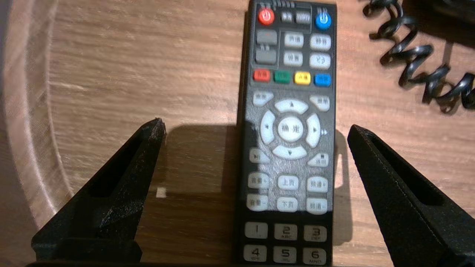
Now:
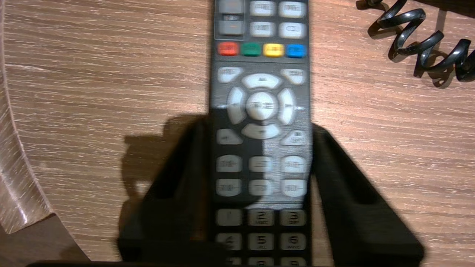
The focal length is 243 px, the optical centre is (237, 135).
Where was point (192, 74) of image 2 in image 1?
[218, 96]
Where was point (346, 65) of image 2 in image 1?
[359, 91]
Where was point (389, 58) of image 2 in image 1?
[399, 85]
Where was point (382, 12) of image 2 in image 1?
[393, 43]
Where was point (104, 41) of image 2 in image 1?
[138, 63]
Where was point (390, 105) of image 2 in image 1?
[399, 130]
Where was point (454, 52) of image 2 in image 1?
[460, 85]
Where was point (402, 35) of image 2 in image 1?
[411, 66]
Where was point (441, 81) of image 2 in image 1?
[447, 109]
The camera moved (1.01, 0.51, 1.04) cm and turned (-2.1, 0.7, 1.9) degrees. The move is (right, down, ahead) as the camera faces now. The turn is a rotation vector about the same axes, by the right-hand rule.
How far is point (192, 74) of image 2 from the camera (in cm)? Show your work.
Match in image 1: (218, 96)
Lens distortion: small
Without the rotation = (218, 96) rotated by (2.1, -0.7, -1.9) degrees = (213, 87)
Disparity in x = 213 - 192 = 21 px
Pixels from centre = 213 - 237 = -24 px
Depth = (focal length · move right - pixels from centre · move ahead) / disparity = (243 · 1.01 - (-24) · 1.04) / 21 = (245.43 - (-24.96)) / 21 = 270.39 / 21 = 12.9 cm
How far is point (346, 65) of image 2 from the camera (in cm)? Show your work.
Match in image 1: (359, 91)
Lens distortion: small
Without the rotation = (359, 91) rotated by (2.1, -0.7, -1.9) degrees = (355, 78)
Disparity in y = 78 - 65 = 13 px
Pixels from centre = 78 - 135 = -57 px
Depth = (focal length · move down - pixels from centre · move ahead) / disparity = (243 · 0.51 - (-57) · 1.04) / 13 = (123.93 - (-59.28)) / 13 = 183.21 / 13 = 14.1 cm
